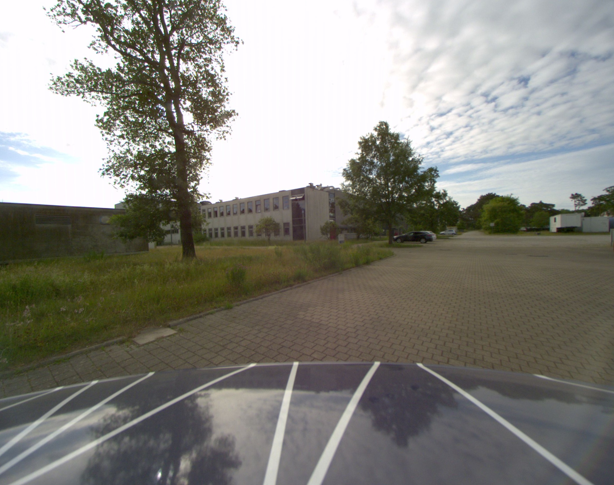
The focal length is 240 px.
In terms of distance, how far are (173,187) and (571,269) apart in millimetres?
17083

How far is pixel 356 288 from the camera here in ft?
23.6

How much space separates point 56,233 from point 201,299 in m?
19.2

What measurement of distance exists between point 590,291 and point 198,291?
980cm

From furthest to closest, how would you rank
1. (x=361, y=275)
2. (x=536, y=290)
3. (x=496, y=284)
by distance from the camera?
(x=361, y=275) > (x=496, y=284) > (x=536, y=290)

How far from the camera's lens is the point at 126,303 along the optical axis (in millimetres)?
4844

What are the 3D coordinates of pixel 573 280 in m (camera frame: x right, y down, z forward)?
(8.18, 1.17, 7.78)

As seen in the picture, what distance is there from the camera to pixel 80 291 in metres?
5.58

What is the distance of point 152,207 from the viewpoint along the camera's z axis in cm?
1161

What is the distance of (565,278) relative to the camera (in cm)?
806

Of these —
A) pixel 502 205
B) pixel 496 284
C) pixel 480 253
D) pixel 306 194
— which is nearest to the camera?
pixel 496 284

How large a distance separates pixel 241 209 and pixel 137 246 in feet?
72.5

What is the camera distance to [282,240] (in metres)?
33.5

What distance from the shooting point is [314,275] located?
27.3 ft

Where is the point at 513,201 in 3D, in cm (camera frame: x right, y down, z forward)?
(5480, -1105, 6675)

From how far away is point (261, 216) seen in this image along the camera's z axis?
127 feet

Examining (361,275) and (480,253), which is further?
(480,253)

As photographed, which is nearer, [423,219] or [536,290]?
[536,290]

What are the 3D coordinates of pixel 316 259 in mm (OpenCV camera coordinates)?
(346, 644, 9194)

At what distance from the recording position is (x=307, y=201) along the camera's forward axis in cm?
3425

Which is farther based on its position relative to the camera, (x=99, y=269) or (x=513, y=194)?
(x=513, y=194)

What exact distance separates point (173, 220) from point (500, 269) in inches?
592

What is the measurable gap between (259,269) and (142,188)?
26.5 feet
